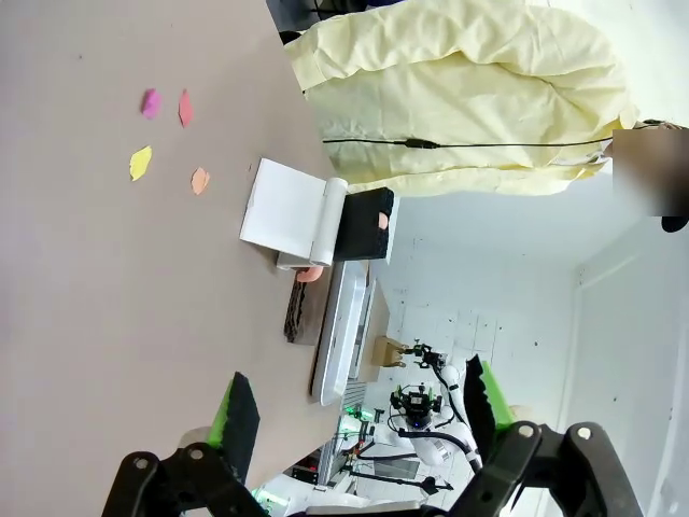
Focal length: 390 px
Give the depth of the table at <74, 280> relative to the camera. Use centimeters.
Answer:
20.4 centimeters
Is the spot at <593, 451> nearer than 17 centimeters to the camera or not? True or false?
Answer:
true
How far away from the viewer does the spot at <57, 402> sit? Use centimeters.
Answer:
19.2 centimeters
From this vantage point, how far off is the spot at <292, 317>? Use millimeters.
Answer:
610 millimeters
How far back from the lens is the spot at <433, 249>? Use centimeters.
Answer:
387.5 centimeters
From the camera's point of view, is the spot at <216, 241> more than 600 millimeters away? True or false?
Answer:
false
